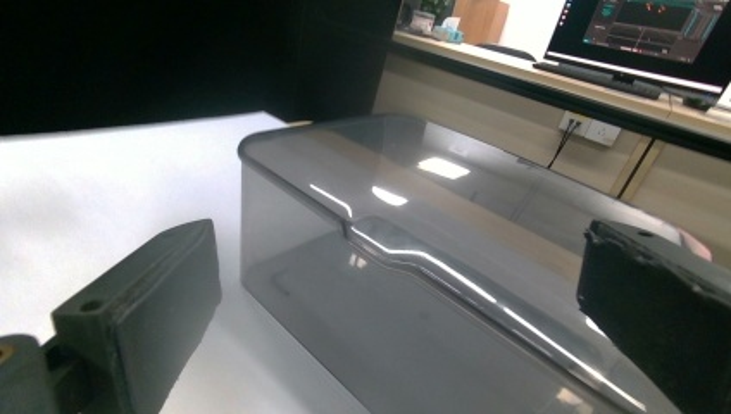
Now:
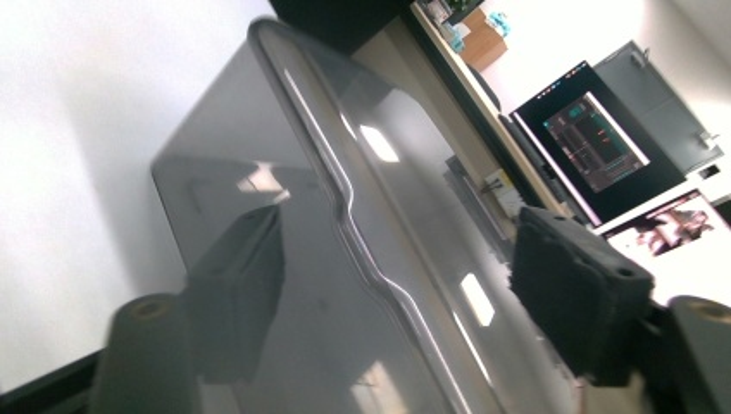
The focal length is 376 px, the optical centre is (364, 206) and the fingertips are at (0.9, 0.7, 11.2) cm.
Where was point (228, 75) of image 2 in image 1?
[246, 189]
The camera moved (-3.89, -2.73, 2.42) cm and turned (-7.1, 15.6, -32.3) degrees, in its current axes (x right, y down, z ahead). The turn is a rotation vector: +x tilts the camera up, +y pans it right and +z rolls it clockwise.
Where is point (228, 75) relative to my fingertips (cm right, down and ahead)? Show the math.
In image 1: (246, 189)
Lens distortion: small
Without the rotation = (246, 189) rotated by (7.1, -15.6, 32.3) degrees = (168, 37)
Parallax in x = 168 - 228 = -60 px
Pixels from centre = 168 - 364 = -196 px
Depth = (focal length * move right - pixels from centre * move ahead) / parallax = (376 * (-3.89) - (-196) * 2.42) / (-60) = (-1462.64 - (-474.32)) / (-60) = -988.32 / (-60) = 16.5 cm
Right of the camera = (x - centre x) * depth / focal length = (228 - 364) * 16.5 / 376 = -6.0 cm
Down from the camera = (y - centre y) * depth / focal length = (75 - 206) * 16.5 / 376 = -5.7 cm
From the fingertips = (right, down, depth) - fingertips = (-6.0, -5.7, 16.5) - (0.9, 0.7, 11.2) = (-6.9, -6.4, 5.3) cm
Would closing now pinch that exact spot? no
